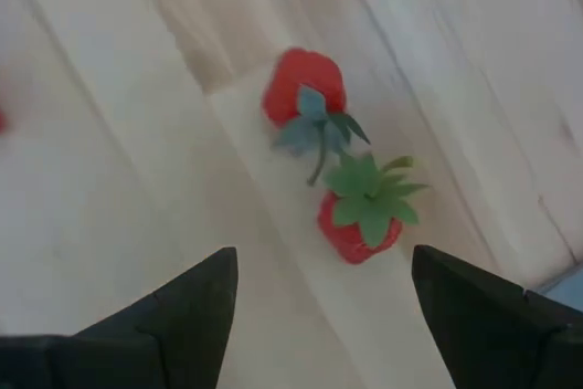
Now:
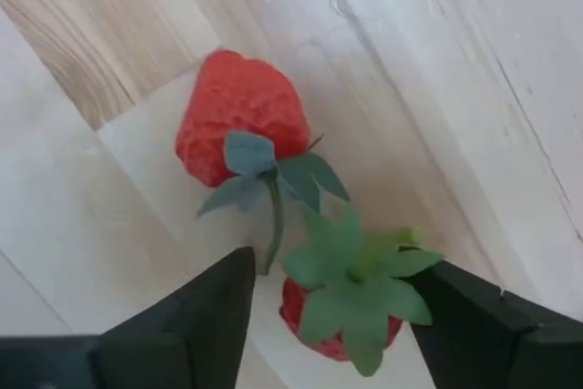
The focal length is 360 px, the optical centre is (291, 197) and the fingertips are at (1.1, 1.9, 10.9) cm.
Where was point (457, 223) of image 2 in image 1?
[448, 182]
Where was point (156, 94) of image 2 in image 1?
[246, 76]
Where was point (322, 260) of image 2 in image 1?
[349, 181]
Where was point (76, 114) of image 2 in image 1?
[195, 84]
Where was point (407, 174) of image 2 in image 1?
[413, 143]
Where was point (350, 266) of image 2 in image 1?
[367, 192]
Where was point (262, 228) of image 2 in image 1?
[310, 165]
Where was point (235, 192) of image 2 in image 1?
[296, 135]
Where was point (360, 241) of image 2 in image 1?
[376, 175]
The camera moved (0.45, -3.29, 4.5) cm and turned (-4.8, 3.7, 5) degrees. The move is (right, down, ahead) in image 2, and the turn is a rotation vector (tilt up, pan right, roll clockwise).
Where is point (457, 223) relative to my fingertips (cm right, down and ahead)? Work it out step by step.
Match in image 1: (448, 182)
Lens distortion: small
Without the rotation = (448, 182) rotated by (4.8, -3.7, -5) degrees = (419, 140)
Disparity in y = 140 − 223 = -83 px
Pixels from centre = 140 − 197 = -57 px
Depth = (focal length × move down − pixels from centre × move ahead) / disparity = (360 × (-3.29) − (-57) × 4.5) / (-83) = (-1184.4 − (-256.5)) / (-83) = -927.9 / (-83) = 11.2 cm
Right of the camera = (x − centre x) × depth / focal length = (457 − 291) × 11.2 / 360 = 5.2 cm
Down from the camera = (y − centre y) × depth / focal length = (223 − 197) × 11.2 / 360 = 0.8 cm
Offset = (right, down, depth) − fingertips = (5.2, 0.8, 11.2) − (1.1, 1.9, 10.9) = (4.1, -1.1, 0.3) cm
Would closing now pinch that exact spot? maybe
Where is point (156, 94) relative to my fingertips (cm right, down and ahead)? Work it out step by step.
Match in image 1: (246, 76)
Lens distortion: small
Without the rotation = (246, 76) rotated by (4.8, -3.7, -5) degrees = (208, 45)
Disparity in x = 208 − 156 = 52 px
Pixels from centre = 208 − 291 = -83 px
Depth = (focal length × move right − pixels from centre × move ahead) / disparity = (360 × 0.45 − (-83) × 4.5) / 52 = (162 − (-373.5)) / 52 = 535.5 / 52 = 10.3 cm
Right of the camera = (x − centre x) × depth / focal length = (156 − 291) × 10.3 / 360 = -3.9 cm
Down from the camera = (y − centre y) × depth / focal length = (94 − 197) × 10.3 / 360 = -2.9 cm
Offset = (right, down, depth) − fingertips = (-3.9, -2.9, 10.3) − (1.1, 1.9, 10.9) = (-5.0, -4.8, -0.6) cm
Would closing now pinch that exact spot? no
